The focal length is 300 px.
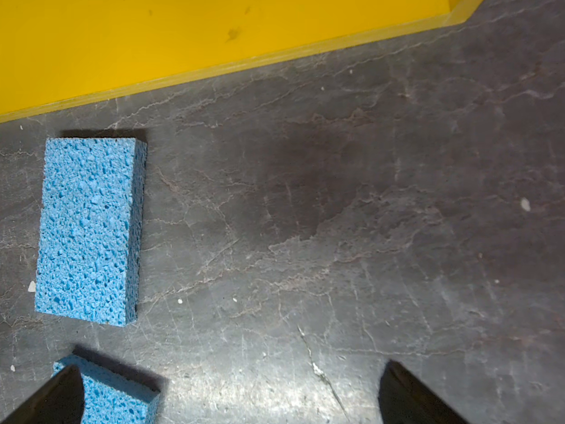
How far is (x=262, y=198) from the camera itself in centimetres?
19.6

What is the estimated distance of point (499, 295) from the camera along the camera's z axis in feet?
0.606

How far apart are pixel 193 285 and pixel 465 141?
17.8 cm

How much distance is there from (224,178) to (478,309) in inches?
6.23

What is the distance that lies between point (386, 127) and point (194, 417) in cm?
20.8

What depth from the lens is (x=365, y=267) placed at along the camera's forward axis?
19.0cm

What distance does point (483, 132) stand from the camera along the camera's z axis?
188mm

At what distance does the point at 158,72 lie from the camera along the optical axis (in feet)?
0.630

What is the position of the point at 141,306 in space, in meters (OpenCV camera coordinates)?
(-0.100, 0.062, 0.200)

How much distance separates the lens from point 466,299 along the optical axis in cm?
18.6

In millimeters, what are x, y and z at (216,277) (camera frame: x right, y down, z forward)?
(-45, 40, 196)

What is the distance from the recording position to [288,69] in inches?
7.78

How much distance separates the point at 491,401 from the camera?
183 mm

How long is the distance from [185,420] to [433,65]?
0.253 meters

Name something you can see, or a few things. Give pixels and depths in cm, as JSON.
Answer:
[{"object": "blue sponges", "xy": [89, 228], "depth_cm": 19.0}]
